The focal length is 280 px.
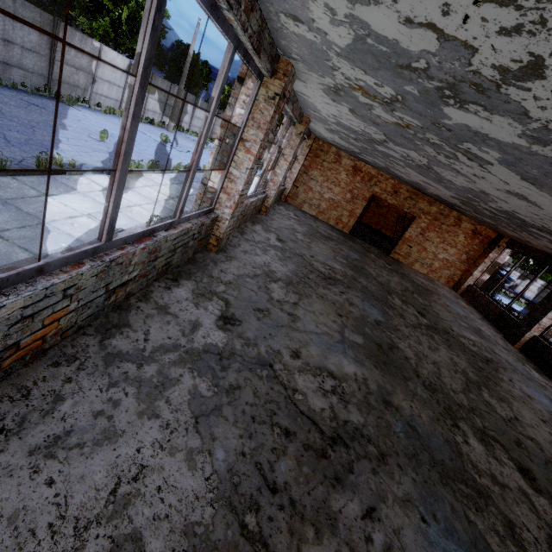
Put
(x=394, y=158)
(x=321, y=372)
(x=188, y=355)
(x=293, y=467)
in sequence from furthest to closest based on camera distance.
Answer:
(x=394, y=158) > (x=321, y=372) > (x=188, y=355) > (x=293, y=467)

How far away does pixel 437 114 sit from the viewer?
10.0 ft

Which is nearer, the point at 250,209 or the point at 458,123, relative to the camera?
the point at 458,123

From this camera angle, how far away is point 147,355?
2.63 meters

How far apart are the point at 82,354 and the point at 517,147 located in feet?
15.1

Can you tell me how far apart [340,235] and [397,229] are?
8.88 m

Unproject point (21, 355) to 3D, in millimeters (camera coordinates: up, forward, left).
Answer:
(-574, 1987, 1829)

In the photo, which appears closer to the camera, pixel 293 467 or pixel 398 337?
pixel 293 467

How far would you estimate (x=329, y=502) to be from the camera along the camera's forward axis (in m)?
2.23

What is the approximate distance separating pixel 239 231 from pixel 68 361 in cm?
500

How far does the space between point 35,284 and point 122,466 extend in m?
1.35

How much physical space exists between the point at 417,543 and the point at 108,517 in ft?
7.80

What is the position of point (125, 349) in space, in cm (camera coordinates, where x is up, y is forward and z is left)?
(-69, 258, 141)

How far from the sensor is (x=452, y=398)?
4566 millimetres

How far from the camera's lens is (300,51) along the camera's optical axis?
10.9 feet

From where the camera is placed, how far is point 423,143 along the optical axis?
449cm

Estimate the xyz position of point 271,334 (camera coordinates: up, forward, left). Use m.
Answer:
(-0.80, 3.81, 0.07)

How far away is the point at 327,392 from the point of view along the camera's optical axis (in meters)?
3.33

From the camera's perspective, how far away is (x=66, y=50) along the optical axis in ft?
50.4

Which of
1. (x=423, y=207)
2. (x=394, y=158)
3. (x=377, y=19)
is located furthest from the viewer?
(x=423, y=207)

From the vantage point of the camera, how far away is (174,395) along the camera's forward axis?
241 cm

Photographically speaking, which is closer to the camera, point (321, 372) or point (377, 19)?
point (377, 19)

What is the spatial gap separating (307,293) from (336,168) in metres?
9.60
